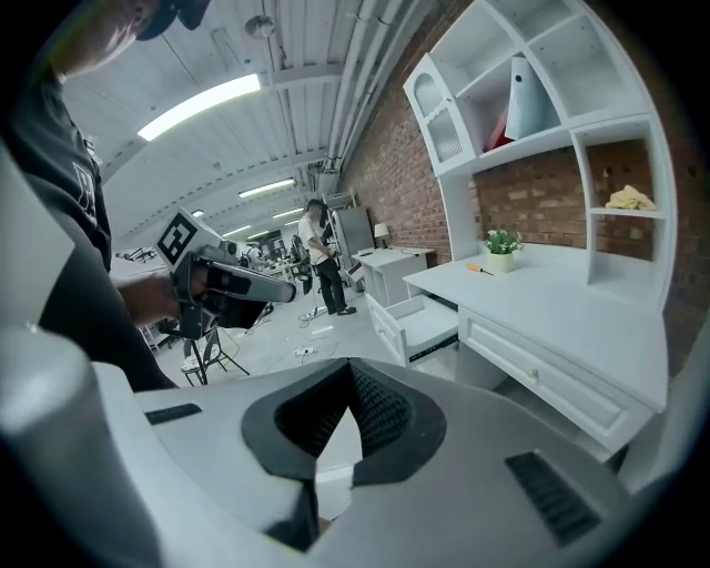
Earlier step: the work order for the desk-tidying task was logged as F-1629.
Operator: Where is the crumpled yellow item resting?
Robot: The crumpled yellow item is on a small shelf at the right side of the white desk's hutch.
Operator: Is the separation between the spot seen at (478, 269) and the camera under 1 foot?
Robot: No
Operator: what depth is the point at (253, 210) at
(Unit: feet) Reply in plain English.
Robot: I'd say 12.6 feet.
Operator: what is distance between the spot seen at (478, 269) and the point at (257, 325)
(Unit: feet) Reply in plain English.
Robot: Around 10.2 feet.
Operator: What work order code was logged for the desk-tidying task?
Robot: F-1629
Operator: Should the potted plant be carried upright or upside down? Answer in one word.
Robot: Upright
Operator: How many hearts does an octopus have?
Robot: Three hearts
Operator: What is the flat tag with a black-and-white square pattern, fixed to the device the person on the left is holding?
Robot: A fiducial marker
